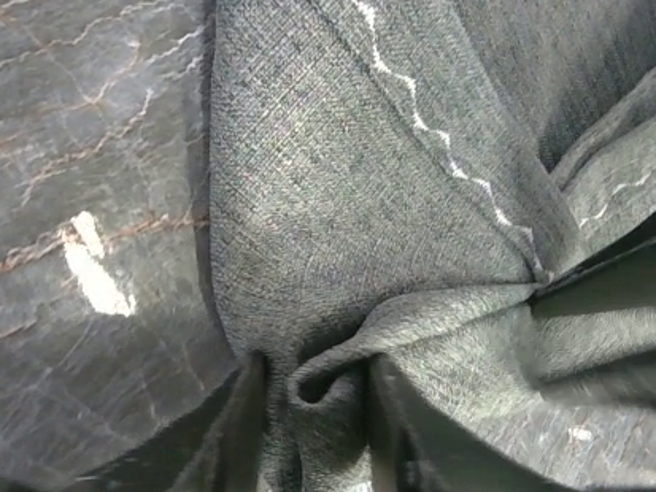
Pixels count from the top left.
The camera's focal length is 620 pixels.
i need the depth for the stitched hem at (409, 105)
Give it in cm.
17.5

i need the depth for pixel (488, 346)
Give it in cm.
18.9

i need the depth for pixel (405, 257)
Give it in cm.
17.8

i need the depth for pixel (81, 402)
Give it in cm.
12.5

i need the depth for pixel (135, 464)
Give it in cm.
8.2

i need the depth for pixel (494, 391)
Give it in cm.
19.4

